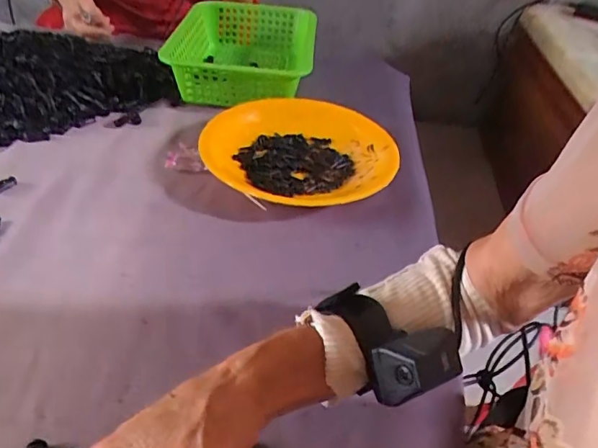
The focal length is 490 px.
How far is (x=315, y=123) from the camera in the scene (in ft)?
2.27

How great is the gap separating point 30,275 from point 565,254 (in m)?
0.45

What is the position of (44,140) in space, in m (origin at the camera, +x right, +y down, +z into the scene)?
(-0.336, -0.111, 0.652)

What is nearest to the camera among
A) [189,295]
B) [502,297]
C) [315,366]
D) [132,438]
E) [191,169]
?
[132,438]

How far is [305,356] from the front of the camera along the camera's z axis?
290mm

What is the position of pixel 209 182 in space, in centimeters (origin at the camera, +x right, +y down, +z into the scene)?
(-11.3, -5.2, 62.5)

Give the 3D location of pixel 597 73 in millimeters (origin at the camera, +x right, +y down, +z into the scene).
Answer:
(724, -364, 1198)

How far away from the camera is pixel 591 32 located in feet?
4.20

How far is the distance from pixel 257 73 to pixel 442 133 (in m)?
1.22

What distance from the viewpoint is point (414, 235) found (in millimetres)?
637

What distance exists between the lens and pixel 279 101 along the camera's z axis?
720mm

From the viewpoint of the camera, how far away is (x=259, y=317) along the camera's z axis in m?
0.46

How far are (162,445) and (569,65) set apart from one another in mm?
1331

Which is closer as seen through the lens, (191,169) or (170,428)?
(170,428)

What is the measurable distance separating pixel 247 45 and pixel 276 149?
333 millimetres

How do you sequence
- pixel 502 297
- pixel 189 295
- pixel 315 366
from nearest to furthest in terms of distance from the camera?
pixel 315 366 → pixel 502 297 → pixel 189 295

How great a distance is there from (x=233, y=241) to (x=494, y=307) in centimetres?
27.7

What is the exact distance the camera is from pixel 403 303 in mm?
342

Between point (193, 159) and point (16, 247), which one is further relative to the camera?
point (193, 159)

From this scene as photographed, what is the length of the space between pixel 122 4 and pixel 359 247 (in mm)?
838

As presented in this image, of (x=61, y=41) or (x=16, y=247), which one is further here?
(x=61, y=41)

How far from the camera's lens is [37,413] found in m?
0.37

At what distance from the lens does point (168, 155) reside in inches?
24.44
